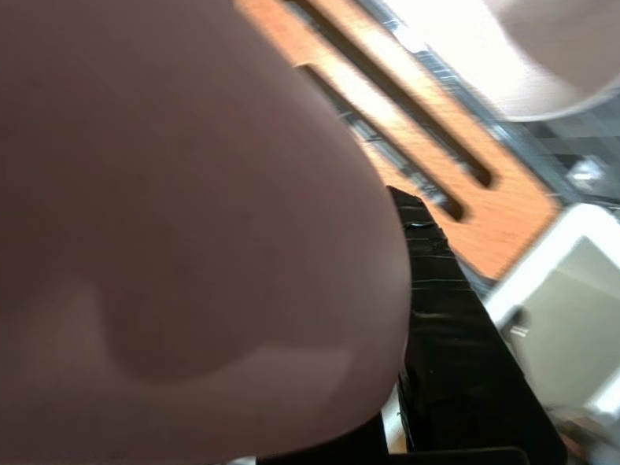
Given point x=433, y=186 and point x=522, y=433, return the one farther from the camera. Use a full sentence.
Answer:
Comparing point x=433, y=186 with point x=522, y=433, the object at greater depth is point x=433, y=186.
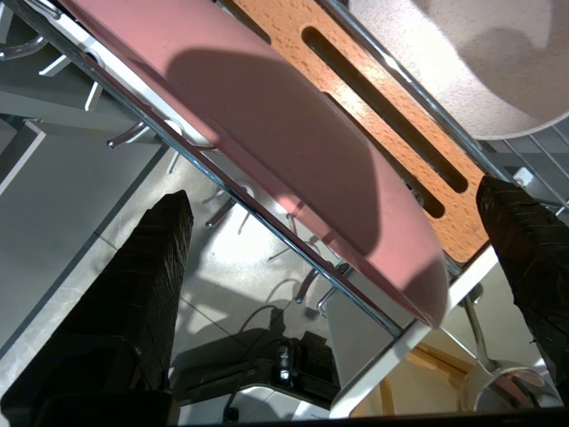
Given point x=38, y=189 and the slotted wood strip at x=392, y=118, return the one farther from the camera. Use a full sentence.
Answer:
Comparing point x=38, y=189 with the slotted wood strip at x=392, y=118, the object at greater depth is point x=38, y=189.
